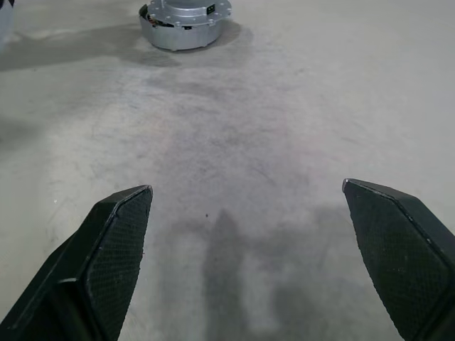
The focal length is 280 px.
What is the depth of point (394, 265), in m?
0.072
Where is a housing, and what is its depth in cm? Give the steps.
Pixel: (186, 21)
Endpoints: (141, 25), (223, 25)
Size in the image = 223 − 141 = 82 px
True size ≈ 8.8 cm
Depth = focal length × true size ÷ size in the image = 280 × 8.8 ÷ 82 = 30.0 cm
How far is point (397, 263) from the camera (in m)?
0.071
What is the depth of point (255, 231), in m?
0.160
